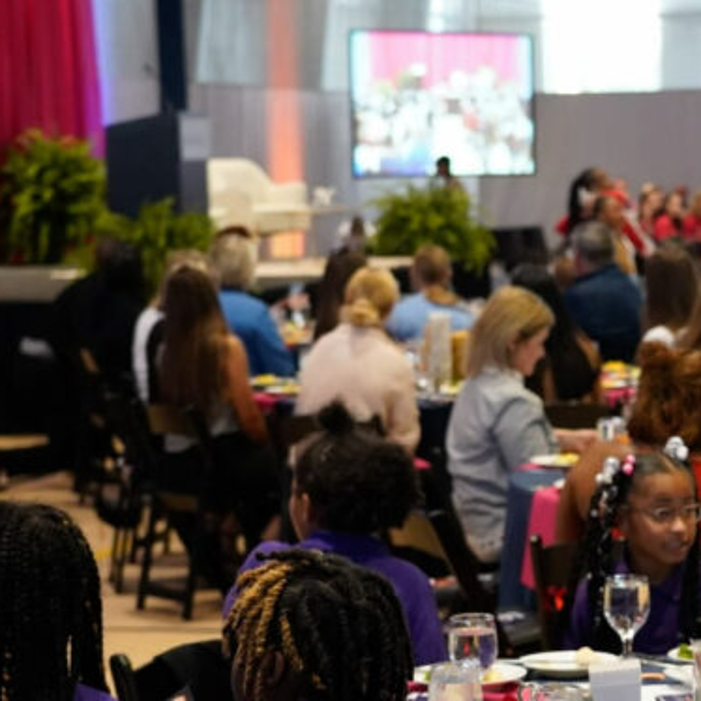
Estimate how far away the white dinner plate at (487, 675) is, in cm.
427.0
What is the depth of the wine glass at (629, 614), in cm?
428.5
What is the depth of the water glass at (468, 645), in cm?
397.1
